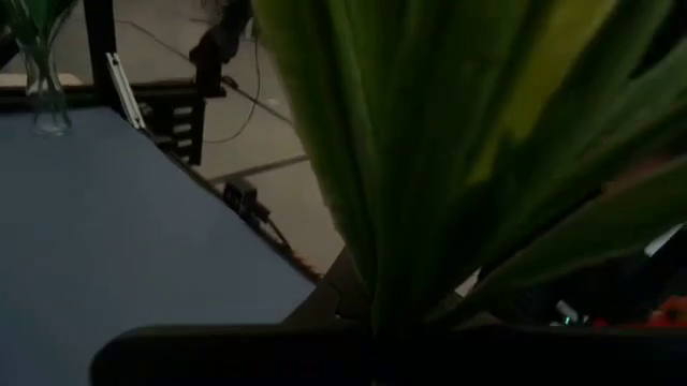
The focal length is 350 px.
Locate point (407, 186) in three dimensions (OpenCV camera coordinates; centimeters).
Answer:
(1.2, -0.2, 6.8)

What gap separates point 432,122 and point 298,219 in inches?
77.02

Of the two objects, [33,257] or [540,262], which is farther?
[33,257]

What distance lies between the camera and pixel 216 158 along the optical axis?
7.587 ft

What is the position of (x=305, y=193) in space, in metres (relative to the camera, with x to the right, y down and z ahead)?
(-0.258, -0.016, 2.229)

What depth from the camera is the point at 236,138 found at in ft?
8.551

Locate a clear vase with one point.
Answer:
(45, 91)

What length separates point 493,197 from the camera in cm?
7.0

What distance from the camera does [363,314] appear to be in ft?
0.203

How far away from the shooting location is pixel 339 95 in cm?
6.6

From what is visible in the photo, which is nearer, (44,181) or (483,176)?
(483,176)

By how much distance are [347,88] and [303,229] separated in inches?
74.01

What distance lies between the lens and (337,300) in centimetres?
6.6

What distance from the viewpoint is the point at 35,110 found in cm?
58.9

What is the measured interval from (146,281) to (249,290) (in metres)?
0.116

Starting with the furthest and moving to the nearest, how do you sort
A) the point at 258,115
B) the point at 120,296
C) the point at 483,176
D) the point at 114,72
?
the point at 258,115 → the point at 114,72 → the point at 120,296 → the point at 483,176

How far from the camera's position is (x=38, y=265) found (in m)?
0.377
